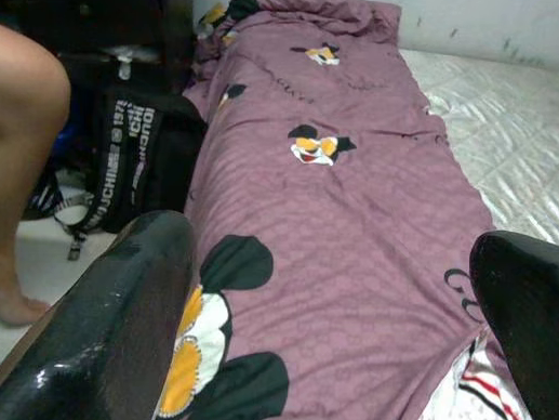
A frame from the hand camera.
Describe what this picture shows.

A mauve cloth with cartoon faces is spread over a bed, with a black bag and a person's bare leg to the left and two dark gripper fingers in the foreground.

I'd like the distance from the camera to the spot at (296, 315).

About 49.1 centimetres from the camera.

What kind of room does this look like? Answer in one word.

Bedroom

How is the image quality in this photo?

The picture is a little soft and grainy, but the main things in it are easy to make out.

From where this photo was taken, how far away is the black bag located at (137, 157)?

Somewhere near 106.0 centimetres.

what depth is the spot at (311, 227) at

Its depth is about 61.2 centimetres.

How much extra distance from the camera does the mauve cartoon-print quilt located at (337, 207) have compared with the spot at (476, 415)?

Close to 27.0 centimetres.

